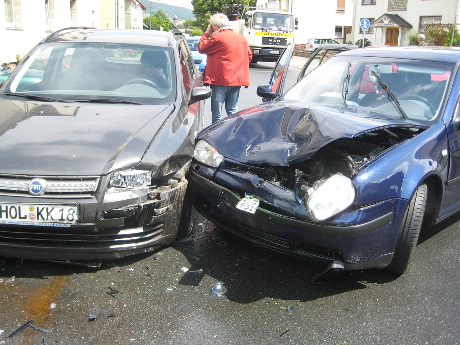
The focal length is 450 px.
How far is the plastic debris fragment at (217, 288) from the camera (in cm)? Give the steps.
Edge pixels: (219, 282), (219, 297)
True span ≈ 10.1 cm
Apparent span = 297 - 282 = 15 px
Distance = focal length * true span / apparent span = 450 * 10.1 / 15 = 303.0 cm
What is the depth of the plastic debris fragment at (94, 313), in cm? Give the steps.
Edge pixels: (97, 305), (91, 321)
True span ≈ 9.8 cm
Apparent span = sqrt((97 - 91)^2 + (321 - 305)^2) = 17 px
Distance = focal length * true span / apparent span = 450 * 9.8 / 17 = 259.4 cm
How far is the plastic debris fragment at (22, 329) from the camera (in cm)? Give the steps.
Edge pixels: (8, 337), (33, 320)
True span ≈ 16.9 cm
Apparent span = sqrt((33 - 8)^2 + (337 - 320)^2) = 30 px
Distance = focal length * true span / apparent span = 450 * 16.9 / 30 = 253.5 cm
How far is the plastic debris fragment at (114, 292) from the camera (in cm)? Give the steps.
Edge pixels: (107, 287), (121, 295)
True span ≈ 10.0 cm
Apparent span = sqrt((121 - 107)^2 + (295 - 287)^2) = 16 px
Distance = focal length * true span / apparent span = 450 * 10.0 / 16 = 281.2 cm
